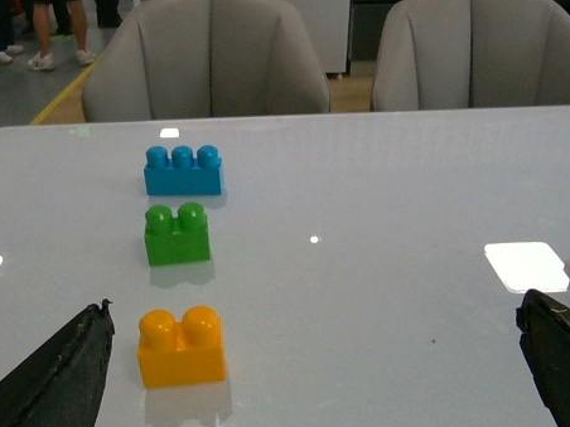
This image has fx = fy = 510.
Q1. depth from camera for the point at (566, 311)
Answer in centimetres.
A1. Looks like 9.3 cm.

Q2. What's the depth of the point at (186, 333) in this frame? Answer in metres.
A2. The depth is 0.371 m.

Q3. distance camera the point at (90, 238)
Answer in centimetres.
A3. It's about 56.0 cm away.

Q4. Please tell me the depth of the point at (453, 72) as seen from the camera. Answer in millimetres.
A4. Approximately 1059 mm.

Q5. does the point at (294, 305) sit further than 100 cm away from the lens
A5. No

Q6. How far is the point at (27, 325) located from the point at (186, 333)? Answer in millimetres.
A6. About 179 mm, straight-line.

